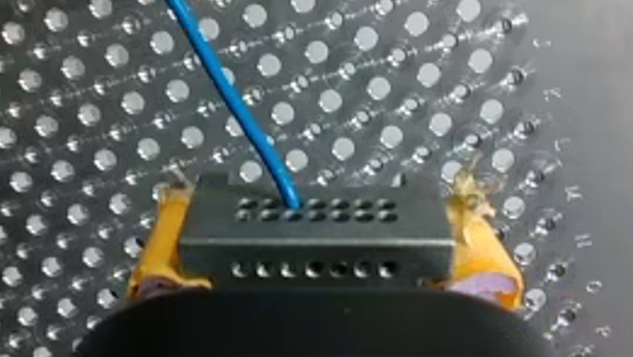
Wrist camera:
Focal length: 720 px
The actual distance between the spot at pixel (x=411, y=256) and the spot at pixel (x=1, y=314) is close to 27.9 cm.
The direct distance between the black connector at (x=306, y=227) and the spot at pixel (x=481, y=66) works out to 18.5 cm.
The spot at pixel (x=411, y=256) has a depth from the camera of 11.1 cm.
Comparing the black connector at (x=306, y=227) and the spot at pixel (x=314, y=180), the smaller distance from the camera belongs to the black connector at (x=306, y=227).
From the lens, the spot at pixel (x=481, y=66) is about 27.9 cm away.
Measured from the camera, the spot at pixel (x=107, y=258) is 32.1 cm away.
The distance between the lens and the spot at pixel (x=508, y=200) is 29.0 cm.
